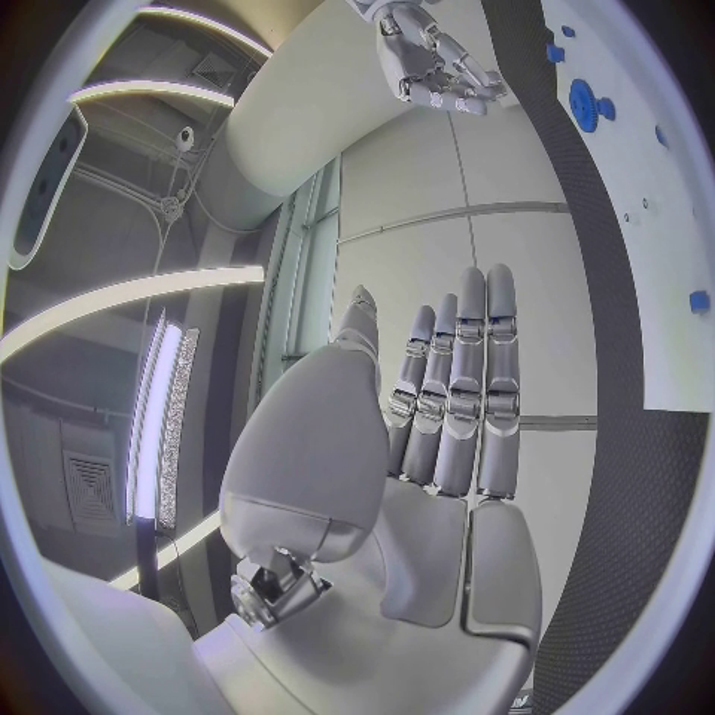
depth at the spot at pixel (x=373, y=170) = 109 cm.
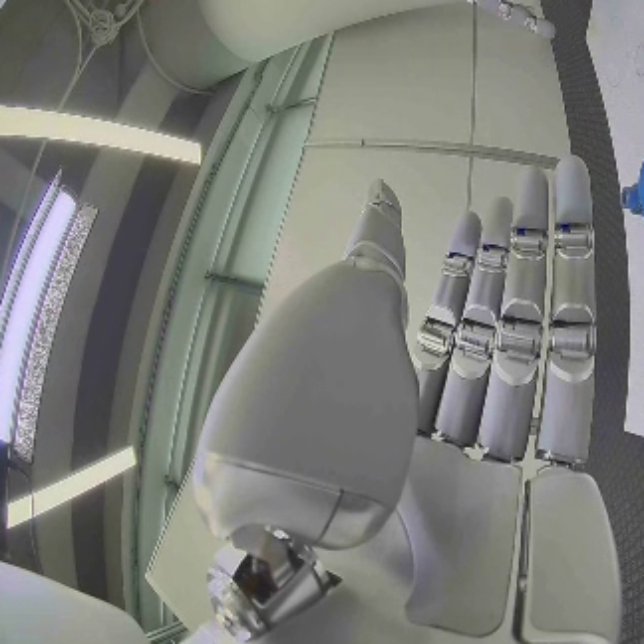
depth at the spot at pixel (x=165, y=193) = 147 cm.
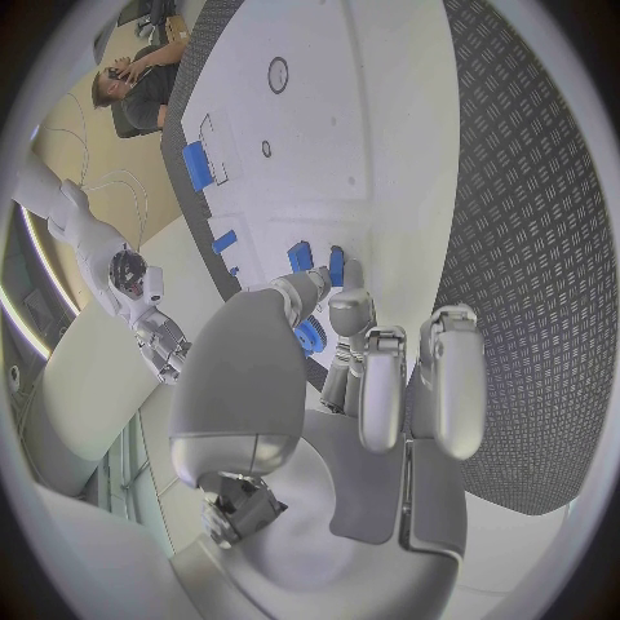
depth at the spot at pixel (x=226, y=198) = 21 cm.
